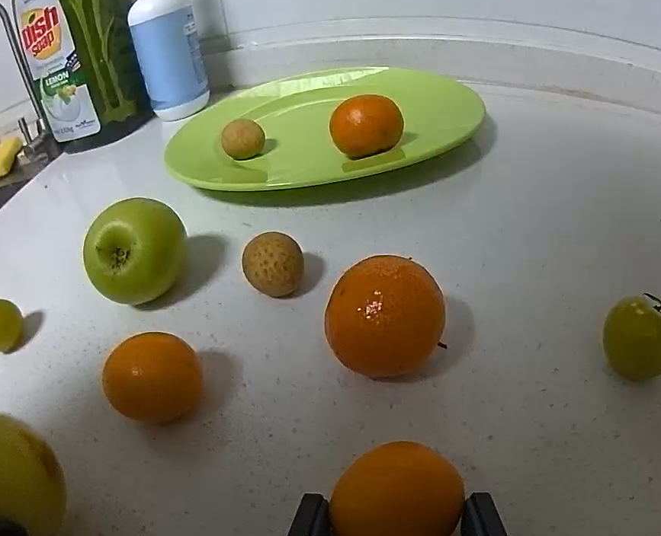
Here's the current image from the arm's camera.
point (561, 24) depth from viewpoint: 0.352 m.
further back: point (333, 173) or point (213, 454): Point (333, 173).
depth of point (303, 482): 0.135 m.
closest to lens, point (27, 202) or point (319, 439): Point (319, 439).
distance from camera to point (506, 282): 0.190 m.
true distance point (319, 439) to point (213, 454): 0.038 m.
